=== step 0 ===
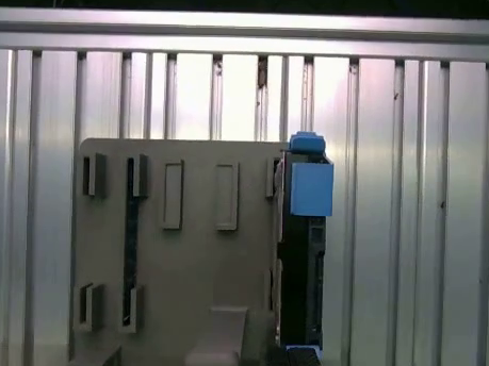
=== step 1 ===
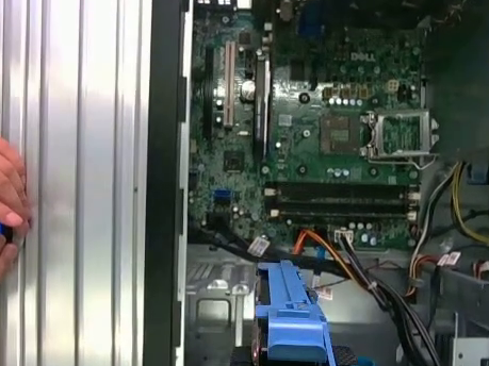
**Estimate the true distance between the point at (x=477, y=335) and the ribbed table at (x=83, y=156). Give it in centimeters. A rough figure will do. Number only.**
41

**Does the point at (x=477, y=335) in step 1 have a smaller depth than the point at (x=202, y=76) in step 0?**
yes

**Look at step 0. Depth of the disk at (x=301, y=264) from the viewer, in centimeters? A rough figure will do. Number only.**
21

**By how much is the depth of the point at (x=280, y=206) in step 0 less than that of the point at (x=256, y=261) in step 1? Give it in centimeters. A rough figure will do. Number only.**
16

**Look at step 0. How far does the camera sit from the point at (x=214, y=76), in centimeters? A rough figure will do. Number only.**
38

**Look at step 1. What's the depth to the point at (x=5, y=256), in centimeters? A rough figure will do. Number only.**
43

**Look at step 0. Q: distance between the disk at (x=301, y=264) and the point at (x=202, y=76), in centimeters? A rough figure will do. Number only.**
22

